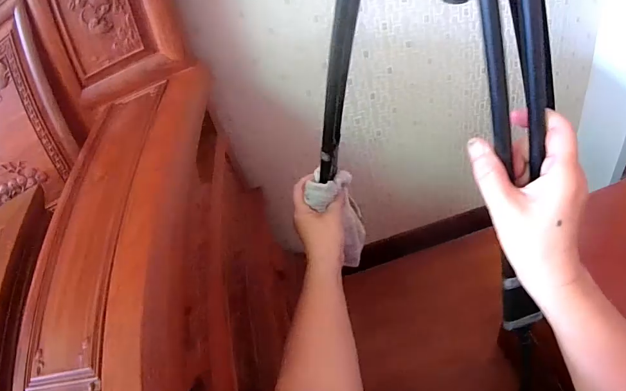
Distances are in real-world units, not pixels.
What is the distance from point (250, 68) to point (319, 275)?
38.5 cm

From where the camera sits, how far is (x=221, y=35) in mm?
594

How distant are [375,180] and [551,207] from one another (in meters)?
0.650

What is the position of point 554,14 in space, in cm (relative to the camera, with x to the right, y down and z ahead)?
(46.6, -38.2, 63.4)

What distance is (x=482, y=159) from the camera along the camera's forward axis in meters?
0.238

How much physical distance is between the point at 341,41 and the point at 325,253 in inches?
9.05

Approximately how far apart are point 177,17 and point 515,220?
52.6 centimetres

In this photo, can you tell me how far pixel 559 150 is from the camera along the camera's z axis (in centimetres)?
21.2

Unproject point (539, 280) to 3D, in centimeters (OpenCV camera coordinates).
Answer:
(14.2, 5.6, 22.0)

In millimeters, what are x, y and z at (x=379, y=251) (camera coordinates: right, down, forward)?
(165, 140, 974)

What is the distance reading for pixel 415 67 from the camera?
676mm

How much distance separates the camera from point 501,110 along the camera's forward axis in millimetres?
222

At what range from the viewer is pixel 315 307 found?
0.390 metres

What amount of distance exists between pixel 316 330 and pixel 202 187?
0.763 feet

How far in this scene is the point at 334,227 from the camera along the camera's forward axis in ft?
1.568

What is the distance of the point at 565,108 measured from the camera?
0.771 meters

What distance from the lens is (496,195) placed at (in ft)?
0.760
